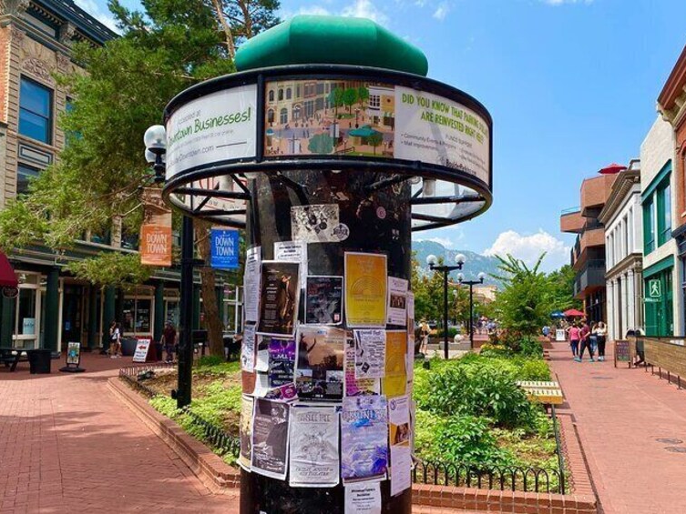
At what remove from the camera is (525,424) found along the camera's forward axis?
8779mm

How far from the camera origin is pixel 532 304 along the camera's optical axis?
849 inches

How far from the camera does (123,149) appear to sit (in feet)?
51.1

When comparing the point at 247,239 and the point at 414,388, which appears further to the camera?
the point at 414,388

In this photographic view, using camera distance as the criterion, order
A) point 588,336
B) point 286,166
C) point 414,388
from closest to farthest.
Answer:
point 286,166
point 414,388
point 588,336

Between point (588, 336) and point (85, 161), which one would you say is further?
point (588, 336)

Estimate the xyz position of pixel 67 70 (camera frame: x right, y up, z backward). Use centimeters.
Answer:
(-1158, 786, -2745)

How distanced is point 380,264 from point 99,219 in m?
15.0

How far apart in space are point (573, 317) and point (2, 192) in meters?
55.4

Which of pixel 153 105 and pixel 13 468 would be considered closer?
pixel 13 468

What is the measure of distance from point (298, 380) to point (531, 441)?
5632 mm

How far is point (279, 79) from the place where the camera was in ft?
10.0

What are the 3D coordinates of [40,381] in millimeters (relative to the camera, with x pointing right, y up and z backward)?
(-8078, -3335, -17435)

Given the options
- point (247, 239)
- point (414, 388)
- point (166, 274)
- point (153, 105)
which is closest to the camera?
point (247, 239)

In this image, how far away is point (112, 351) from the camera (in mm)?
27581

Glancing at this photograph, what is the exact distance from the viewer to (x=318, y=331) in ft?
10.9

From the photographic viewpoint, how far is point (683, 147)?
23621 millimetres

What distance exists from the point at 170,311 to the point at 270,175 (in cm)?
3579

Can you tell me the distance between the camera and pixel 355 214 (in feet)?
11.3

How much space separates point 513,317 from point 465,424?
1504 cm

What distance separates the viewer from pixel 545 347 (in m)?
34.0

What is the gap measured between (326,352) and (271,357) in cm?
31

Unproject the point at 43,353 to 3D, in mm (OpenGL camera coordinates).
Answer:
(-9099, -2933, -19816)
